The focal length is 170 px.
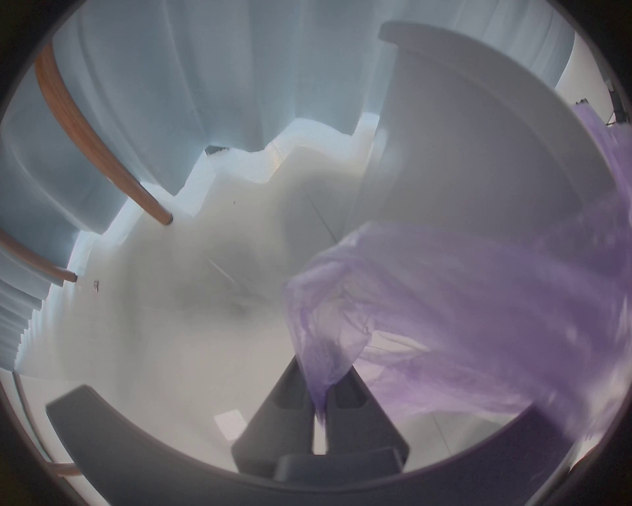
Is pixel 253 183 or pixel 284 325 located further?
pixel 253 183

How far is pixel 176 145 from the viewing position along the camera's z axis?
200 mm

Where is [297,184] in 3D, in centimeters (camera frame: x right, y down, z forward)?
(-3.5, -12.9, 30.1)

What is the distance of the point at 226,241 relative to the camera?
0.25m

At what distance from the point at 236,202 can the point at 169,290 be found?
0.602 ft

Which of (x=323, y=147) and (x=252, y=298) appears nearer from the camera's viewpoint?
(x=252, y=298)

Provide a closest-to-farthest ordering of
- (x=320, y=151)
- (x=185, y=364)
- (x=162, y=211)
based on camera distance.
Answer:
(x=185, y=364)
(x=162, y=211)
(x=320, y=151)

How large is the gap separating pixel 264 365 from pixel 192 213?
277 millimetres

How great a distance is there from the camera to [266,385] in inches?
7.31

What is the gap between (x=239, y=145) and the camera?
26.3cm

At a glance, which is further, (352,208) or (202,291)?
(352,208)

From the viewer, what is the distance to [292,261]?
0.25m

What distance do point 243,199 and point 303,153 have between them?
0.17 metres

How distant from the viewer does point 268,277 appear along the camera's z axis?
23.7 centimetres

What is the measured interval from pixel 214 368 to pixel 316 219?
10.64 inches

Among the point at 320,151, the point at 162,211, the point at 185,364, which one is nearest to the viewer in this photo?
the point at 185,364

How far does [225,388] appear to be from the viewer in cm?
17.7

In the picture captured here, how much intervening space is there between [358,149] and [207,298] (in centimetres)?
42.8

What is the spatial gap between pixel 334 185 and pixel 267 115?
0.17 meters

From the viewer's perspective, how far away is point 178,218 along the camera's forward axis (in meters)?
0.26

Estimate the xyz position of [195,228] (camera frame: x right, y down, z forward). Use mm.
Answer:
(-207, -43, 253)

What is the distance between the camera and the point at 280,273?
24.1cm

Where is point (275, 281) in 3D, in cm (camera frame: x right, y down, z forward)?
(-5.8, 3.9, 23.6)
